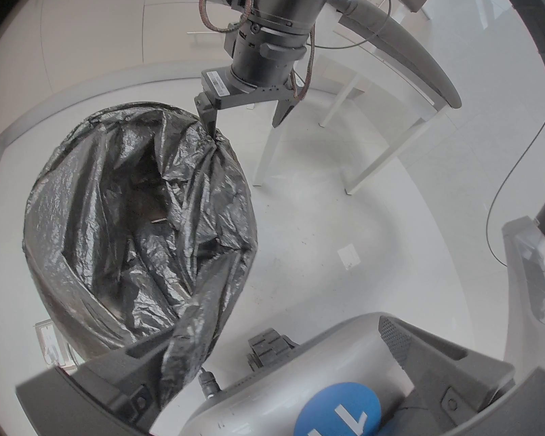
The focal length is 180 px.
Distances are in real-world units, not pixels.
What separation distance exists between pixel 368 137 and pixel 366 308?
917 millimetres

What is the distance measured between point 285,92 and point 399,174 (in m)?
0.971

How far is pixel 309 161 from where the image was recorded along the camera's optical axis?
0.611 meters

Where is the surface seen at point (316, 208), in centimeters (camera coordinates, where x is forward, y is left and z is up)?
(52.9, -13.4, 3.1)

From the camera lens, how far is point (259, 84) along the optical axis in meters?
0.144

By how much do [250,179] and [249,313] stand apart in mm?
356

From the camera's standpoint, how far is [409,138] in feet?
1.153

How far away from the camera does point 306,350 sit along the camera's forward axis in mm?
162

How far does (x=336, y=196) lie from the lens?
581mm

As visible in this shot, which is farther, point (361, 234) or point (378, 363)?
point (361, 234)

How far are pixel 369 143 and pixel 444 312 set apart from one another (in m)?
0.979

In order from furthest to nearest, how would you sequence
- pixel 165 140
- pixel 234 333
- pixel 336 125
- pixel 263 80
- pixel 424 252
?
1. pixel 336 125
2. pixel 424 252
3. pixel 234 333
4. pixel 165 140
5. pixel 263 80

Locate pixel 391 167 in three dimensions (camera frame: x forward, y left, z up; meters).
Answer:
(0.832, -0.657, 0.297)

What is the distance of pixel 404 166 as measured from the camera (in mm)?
899

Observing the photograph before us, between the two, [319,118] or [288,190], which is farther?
[319,118]

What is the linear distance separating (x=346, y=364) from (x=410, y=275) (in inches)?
24.66

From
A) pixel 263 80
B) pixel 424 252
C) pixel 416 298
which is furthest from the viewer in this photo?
pixel 424 252

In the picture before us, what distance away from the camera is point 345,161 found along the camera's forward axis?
68.8 centimetres

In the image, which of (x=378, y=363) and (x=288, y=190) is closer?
(x=378, y=363)

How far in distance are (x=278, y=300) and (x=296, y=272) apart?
85 millimetres

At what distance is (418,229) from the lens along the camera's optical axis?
2.242 feet

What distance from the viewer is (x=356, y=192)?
627mm

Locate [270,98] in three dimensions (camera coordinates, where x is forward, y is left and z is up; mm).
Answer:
(164, 4, 124)
